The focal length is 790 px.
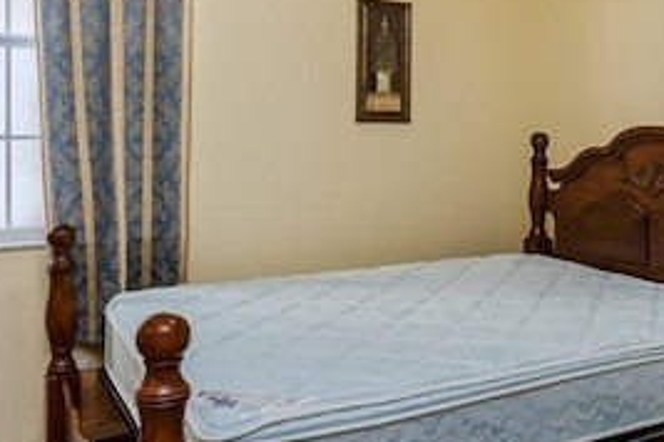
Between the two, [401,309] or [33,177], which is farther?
[33,177]

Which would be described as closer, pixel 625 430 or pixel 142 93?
pixel 625 430

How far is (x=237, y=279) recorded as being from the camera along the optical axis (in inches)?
135

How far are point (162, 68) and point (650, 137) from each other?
76.3 inches

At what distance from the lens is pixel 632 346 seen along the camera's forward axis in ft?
7.00

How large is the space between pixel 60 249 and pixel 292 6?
1.39 metres

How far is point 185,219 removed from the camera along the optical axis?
10.6ft

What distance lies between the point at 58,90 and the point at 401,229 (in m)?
1.64

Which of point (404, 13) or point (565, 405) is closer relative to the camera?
point (565, 405)

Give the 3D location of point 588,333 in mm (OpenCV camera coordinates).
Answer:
(742, 325, 2227)

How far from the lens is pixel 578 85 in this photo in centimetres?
377

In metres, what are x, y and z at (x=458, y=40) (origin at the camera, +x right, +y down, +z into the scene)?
(0.64, -0.91, 3.86)

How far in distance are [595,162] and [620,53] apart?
619 millimetres

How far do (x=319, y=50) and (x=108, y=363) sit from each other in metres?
1.57

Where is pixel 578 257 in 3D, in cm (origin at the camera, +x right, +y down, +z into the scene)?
(110, 16, 340)

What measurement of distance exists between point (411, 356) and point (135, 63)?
1673 mm

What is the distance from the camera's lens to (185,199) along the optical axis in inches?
127

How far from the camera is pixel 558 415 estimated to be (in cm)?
203

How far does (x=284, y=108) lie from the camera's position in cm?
346

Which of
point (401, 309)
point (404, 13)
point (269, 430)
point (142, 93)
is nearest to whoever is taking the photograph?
point (269, 430)

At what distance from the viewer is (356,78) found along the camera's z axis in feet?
11.8

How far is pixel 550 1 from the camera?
3892 mm

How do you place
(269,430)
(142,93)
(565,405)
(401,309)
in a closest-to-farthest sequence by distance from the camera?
1. (269,430)
2. (565,405)
3. (401,309)
4. (142,93)
